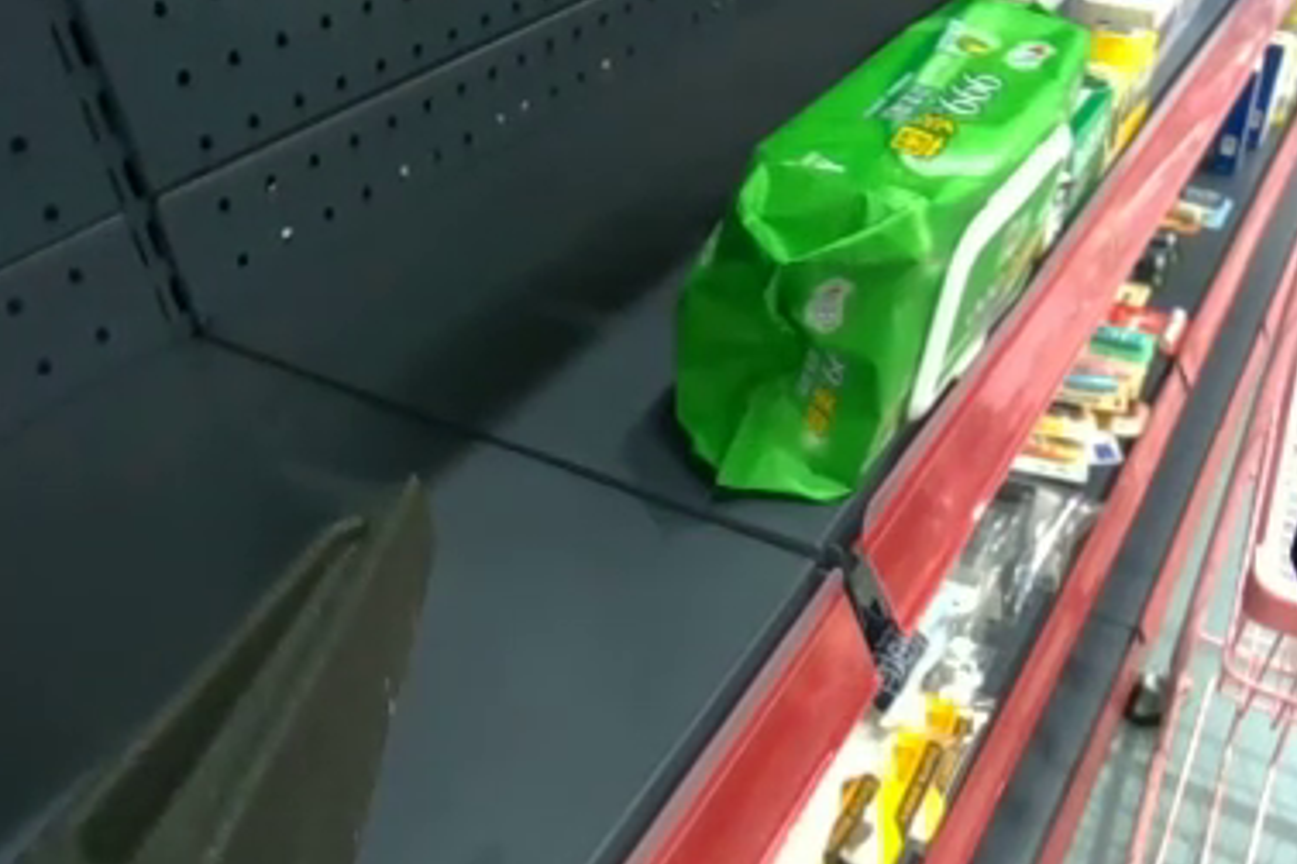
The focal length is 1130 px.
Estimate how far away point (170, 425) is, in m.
0.44
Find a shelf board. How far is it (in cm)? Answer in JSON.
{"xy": [479, 590], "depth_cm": 36.1}
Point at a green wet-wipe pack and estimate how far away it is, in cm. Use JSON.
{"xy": [889, 228], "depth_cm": 31.1}
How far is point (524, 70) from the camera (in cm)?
63.0
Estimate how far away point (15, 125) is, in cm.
41.3
